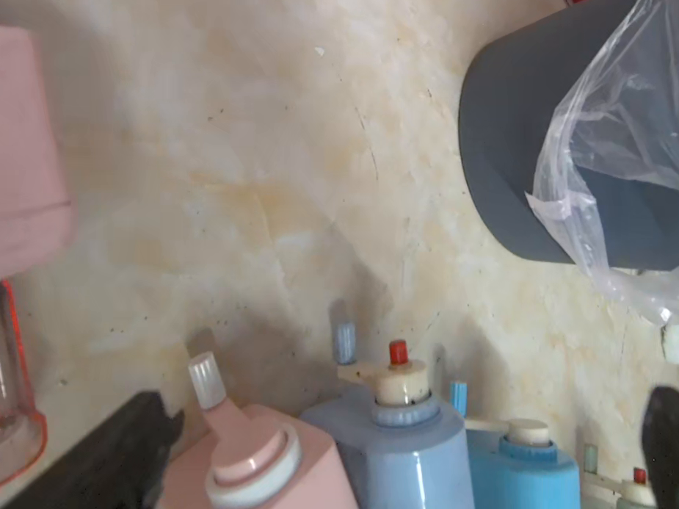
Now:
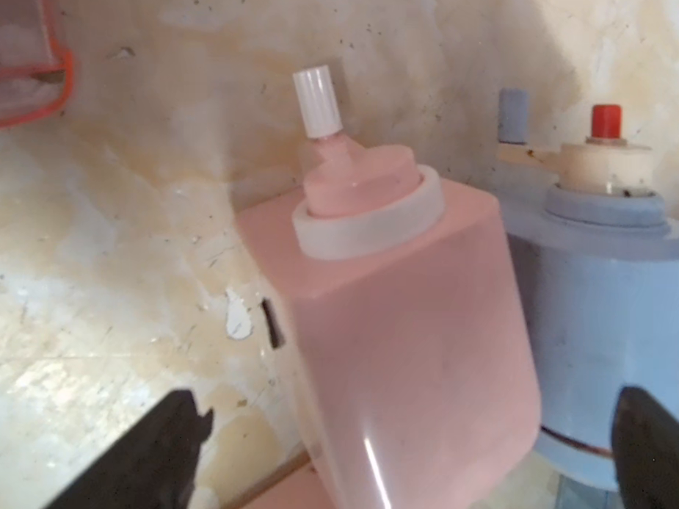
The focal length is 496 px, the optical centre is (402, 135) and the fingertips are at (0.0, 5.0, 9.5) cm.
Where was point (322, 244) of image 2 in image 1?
[226, 506]
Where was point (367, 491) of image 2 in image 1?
out of view
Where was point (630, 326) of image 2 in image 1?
[424, 493]
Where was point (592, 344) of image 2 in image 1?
out of view
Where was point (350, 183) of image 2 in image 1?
[241, 457]
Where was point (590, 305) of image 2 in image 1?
[399, 485]
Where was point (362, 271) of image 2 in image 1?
out of view
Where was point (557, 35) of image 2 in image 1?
[371, 266]
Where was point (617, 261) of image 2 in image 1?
[412, 453]
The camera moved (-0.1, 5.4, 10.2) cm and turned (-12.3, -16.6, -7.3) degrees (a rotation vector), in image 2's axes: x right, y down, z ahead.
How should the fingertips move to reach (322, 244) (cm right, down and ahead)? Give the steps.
Match in image 1: (226, 506)
Lens distortion: small, but non-square pixels can throw off triangulation
Depth ≈ 10.0 cm
Right of the camera = (x - centre x) · depth / focal length = (322 - 402) · 10.0 / 496 = -1.6 cm
Down from the camera = (y - centre y) · depth / focal length = (244 - 135) · 10.0 / 496 = 2.2 cm
From the fingertips = (right, down, depth) - fingertips = (-1.6, 2.2, 10.0) - (0.0, 5.0, 9.5) = (-1.6, -2.8, 0.5) cm
Would closing now pinch that exact spot? no
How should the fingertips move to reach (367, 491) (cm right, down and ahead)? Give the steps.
Match in image 1: out of view, so can't triangulate
Depth ≈ 9.7 cm
Right of the camera ≈ -0.7 cm
Down from the camera ≈ 6.5 cm
From the fingertips = (right, down, depth) - fingertips = (-0.7, 6.5, 9.7) - (0.0, 5.0, 9.5) = (-0.7, 1.5, 0.2) cm
Would closing now pinch that exact spot? maybe
